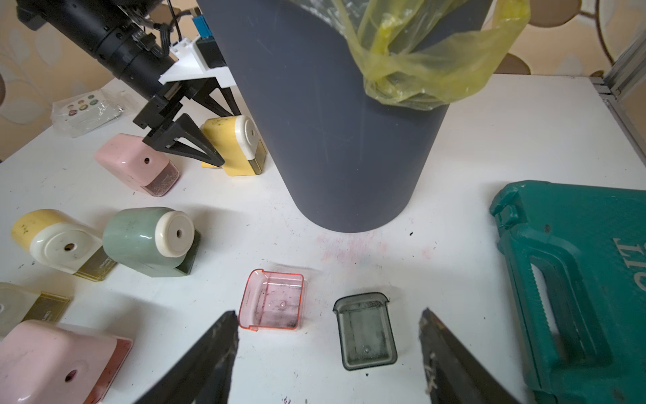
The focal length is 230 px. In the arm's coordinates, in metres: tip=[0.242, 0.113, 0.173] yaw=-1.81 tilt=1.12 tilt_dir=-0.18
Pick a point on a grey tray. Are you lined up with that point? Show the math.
Grey tray: at (365, 332)
Spot straight below the gripper: (346, 360)
Offset right in the image: about 0.020 m
Offset up in the image: about 0.023 m
Image right, in the arm's axes = (cos(yaw), sin(yaw)) = (cos(-1.81), sin(-1.81)) = (-0.237, -0.972)
Image up, in the arm's axes = (-sin(yaw), cos(yaw)) = (0.972, -0.237)
Move = offset right * image right + offset up * image up = 0.020 * (-0.237, -0.972) + 0.023 * (0.972, -0.237) = (0.018, -0.025) m
New position = tip + move = (0.242, 0.113) + (0.018, -0.025) = (0.260, 0.088) m
Distance to move = sqrt(0.018^2 + (-0.025)^2) = 0.031 m
Lined up (within 0.02 m)? 0.031 >= 0.02, so no
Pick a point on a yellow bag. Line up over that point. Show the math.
Yellow bag: at (429, 53)
Spot straight below the gripper: (346, 360)
Offset right in the image: about 0.051 m
Offset up in the image: about 0.099 m
Image right, in the arm's axes = (cos(yaw), sin(yaw)) = (cos(-1.81), sin(-1.81)) = (-0.237, -0.972)
Image up, in the arm's axes = (-sin(yaw), cos(yaw)) = (0.972, -0.237)
Move = offset right * image right + offset up * image up = 0.051 * (-0.237, -0.972) + 0.099 * (0.972, -0.237) = (0.084, -0.073) m
New position = tip + move = (0.242, 0.113) + (0.084, -0.073) = (0.326, 0.040) m
Distance to move = sqrt(0.084^2 + (-0.073)^2) = 0.111 m
Lined up before the move (within 0.02 m)? 0.111 >= 0.02, so no
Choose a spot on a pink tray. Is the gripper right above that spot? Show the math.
Pink tray: at (271, 300)
Spot straight below the gripper: (346, 360)
Offset right in the image: about -0.086 m
Offset up in the image: about 0.054 m
Image right, in the arm's axes = (cos(yaw), sin(yaw)) = (cos(-1.81), sin(-1.81)) = (-0.237, -0.972)
Image up, in the arm's axes = (-sin(yaw), cos(yaw)) = (0.972, -0.237)
Move = offset right * image right + offset up * image up = -0.086 * (-0.237, -0.972) + 0.054 * (0.972, -0.237) = (0.073, 0.071) m
New position = tip + move = (0.242, 0.113) + (0.073, 0.071) = (0.315, 0.184) m
Distance to move = sqrt(0.073^2 + 0.071^2) = 0.102 m
Lined up (within 0.02 m)? 0.102 >= 0.02, so no
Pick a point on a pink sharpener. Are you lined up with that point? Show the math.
Pink sharpener: at (135, 162)
Spot straight below the gripper: (346, 360)
Offset right in the image: about -0.289 m
Offset up in the image: about 0.210 m
Image right, in the arm's axes = (cos(yaw), sin(yaw)) = (cos(-1.81), sin(-1.81)) = (-0.237, -0.972)
Image up, in the arm's axes = (-sin(yaw), cos(yaw)) = (0.972, -0.237)
Move = offset right * image right + offset up * image up = -0.289 * (-0.237, -0.972) + 0.210 * (0.972, -0.237) = (0.273, 0.231) m
New position = tip + move = (0.242, 0.113) + (0.273, 0.231) = (0.515, 0.344) m
Distance to move = sqrt(0.273^2 + 0.231^2) = 0.358 m
Lined up (within 0.02 m)? 0.358 >= 0.02, so no
